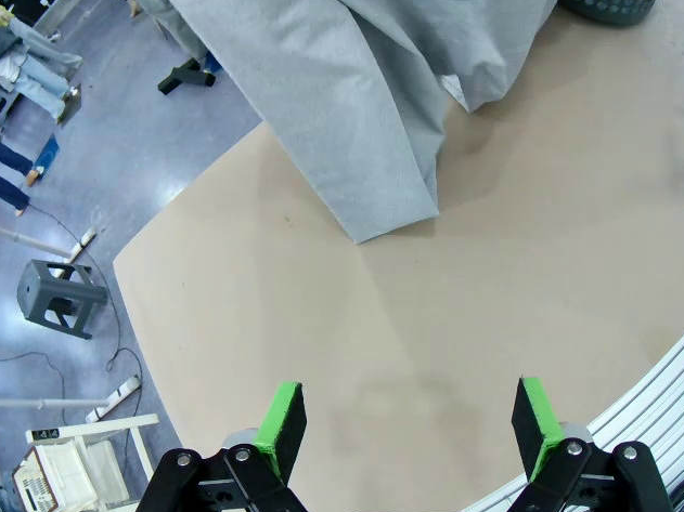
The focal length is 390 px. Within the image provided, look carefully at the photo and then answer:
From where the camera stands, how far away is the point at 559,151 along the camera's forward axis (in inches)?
16.28

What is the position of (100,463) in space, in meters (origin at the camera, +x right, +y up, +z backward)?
(-1.119, -0.957, -1.381)

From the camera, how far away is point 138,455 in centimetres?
149.1

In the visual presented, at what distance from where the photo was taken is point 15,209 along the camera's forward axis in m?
2.420

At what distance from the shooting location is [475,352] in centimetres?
40.1

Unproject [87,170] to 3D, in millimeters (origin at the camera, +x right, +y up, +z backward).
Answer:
(-1632, 554, -2102)

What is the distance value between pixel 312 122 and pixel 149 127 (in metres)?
2.049

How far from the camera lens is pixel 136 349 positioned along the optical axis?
164.1 centimetres

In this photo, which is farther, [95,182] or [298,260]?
[95,182]

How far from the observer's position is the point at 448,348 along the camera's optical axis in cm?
41.1

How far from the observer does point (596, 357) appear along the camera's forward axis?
35.3 centimetres

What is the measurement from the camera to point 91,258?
6.217ft

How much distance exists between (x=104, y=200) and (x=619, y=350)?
92.97 inches

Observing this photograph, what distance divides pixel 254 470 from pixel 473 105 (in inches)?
17.40

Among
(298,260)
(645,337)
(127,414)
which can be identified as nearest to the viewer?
(645,337)

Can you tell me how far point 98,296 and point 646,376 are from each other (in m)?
2.131

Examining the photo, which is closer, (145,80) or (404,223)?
(404,223)

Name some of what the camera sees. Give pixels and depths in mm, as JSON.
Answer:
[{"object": "grey stool", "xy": [59, 299], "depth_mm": 1656}, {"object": "pants", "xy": [365, 116], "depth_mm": 322}]
